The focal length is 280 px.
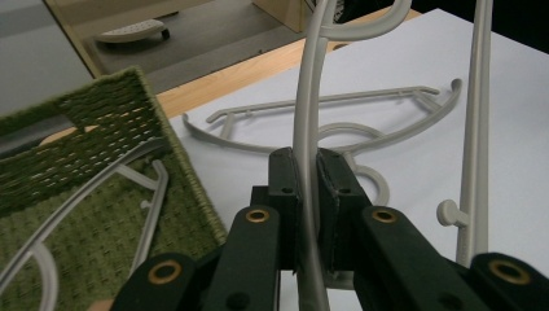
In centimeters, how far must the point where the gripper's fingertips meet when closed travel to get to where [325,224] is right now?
3.2

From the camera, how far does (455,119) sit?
15.57 inches

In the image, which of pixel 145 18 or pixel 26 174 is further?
pixel 145 18

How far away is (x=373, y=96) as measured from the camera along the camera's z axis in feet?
1.409

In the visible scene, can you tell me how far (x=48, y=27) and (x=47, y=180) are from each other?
42.97 inches

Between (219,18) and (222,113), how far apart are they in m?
1.765

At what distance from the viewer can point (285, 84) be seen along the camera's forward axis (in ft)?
1.498

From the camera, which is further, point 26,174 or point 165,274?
point 26,174

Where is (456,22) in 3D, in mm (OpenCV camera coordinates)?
(368, -270, 566)

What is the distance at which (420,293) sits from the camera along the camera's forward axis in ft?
0.160

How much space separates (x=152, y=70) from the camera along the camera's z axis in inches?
60.82

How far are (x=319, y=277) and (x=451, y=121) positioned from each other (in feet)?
1.305

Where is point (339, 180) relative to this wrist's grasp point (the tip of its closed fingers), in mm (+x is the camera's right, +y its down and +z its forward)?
(10, 0, -29)

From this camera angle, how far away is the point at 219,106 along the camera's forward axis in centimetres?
42.8

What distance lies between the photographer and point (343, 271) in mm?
87

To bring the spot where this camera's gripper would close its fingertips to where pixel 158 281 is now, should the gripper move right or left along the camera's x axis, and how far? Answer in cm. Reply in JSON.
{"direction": "left", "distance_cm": 3.3}

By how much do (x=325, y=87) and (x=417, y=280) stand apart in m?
0.423

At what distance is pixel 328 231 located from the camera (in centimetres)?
8.3

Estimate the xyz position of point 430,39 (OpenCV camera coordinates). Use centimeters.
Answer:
(29.5, -22.0, 52.9)

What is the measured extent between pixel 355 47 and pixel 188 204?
1.350 ft

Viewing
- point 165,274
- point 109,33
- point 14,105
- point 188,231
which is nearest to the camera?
point 165,274

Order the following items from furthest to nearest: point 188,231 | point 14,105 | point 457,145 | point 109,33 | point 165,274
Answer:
point 109,33, point 14,105, point 457,145, point 188,231, point 165,274

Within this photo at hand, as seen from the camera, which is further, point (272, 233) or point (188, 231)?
point (188, 231)

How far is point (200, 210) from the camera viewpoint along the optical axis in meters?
0.310

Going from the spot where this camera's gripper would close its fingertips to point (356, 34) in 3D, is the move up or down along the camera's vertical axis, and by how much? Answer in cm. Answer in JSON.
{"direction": "up", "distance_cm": 6.2}

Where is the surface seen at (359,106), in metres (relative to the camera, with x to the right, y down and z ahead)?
(0.125, -0.072, 0.419)
